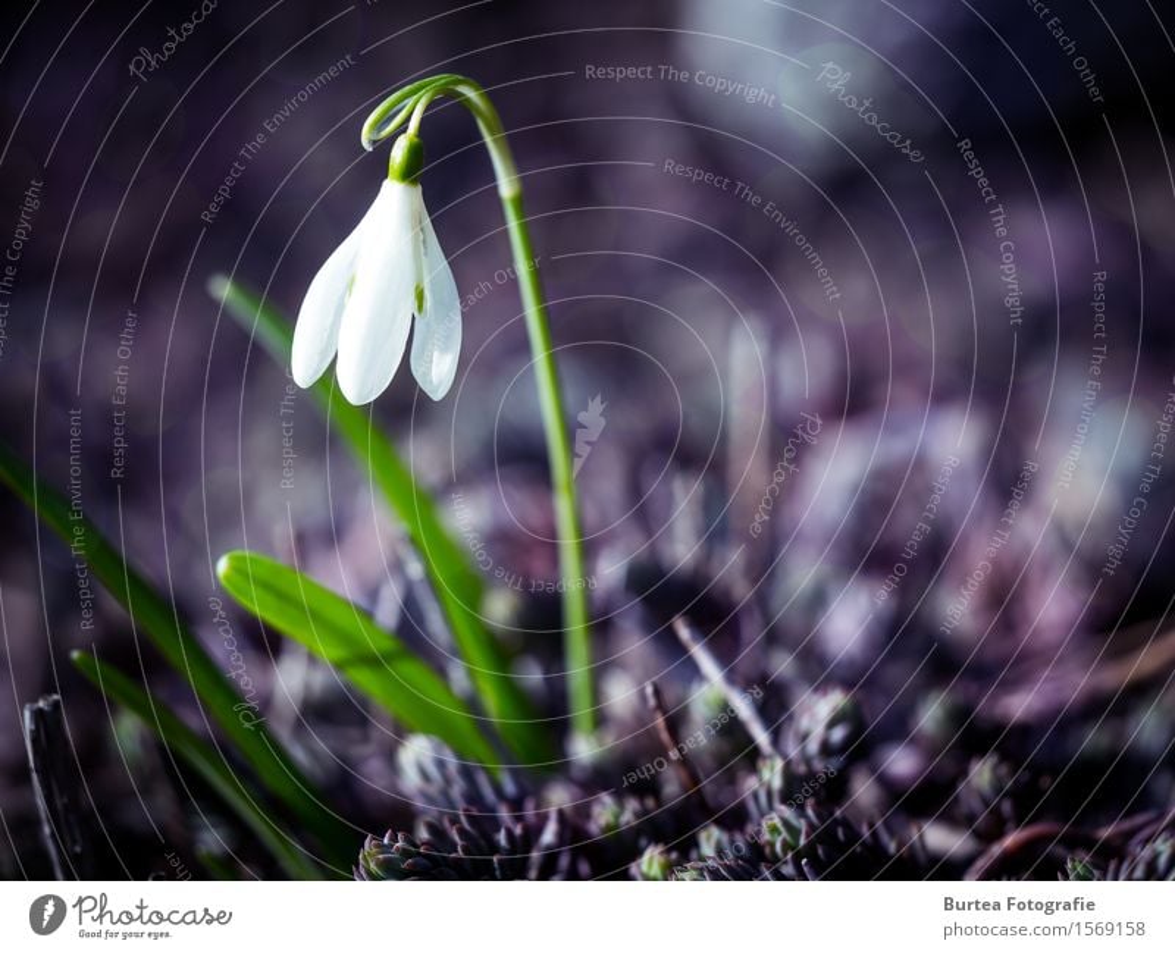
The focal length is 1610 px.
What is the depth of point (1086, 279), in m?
0.251
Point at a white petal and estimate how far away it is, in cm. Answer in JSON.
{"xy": [379, 298], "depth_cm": 16.8}
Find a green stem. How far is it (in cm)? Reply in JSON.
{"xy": [544, 372], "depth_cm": 18.5}
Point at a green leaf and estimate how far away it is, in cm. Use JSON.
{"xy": [416, 522], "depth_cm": 19.6}
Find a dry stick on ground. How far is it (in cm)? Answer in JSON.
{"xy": [56, 789], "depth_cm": 17.6}
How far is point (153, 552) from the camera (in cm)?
25.2
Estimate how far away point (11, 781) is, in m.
0.210
